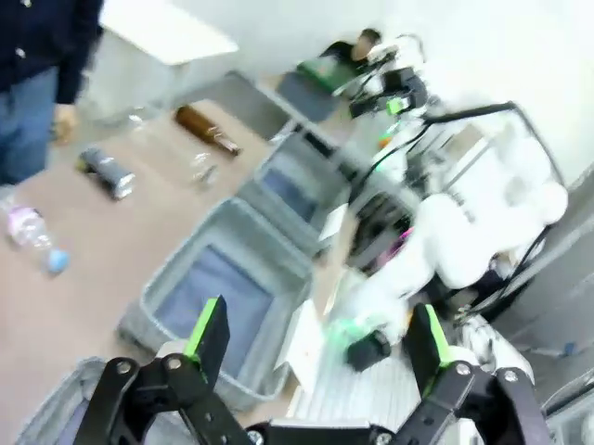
Estimate depth: pixel column 368, row 221. [metres]

2.15m, roughly.

What depth would a depth sensor at the camera report for pixel column 231, row 336? [metres]

Approximately 0.52m.

Give me the direct distance from pixel column 231, row 336 to pixel column 287, row 59. [metres]

About 3.28m.

Can you tell how far pixel column 490, row 414 is from the camera? [metres]

It's roughly 0.08m from the lens.

distance camera pixel column 83, row 137
[metres]

Approximately 1.72m.

depth from camera for pixel column 158, row 132
[metres]

Roughly 0.74m.

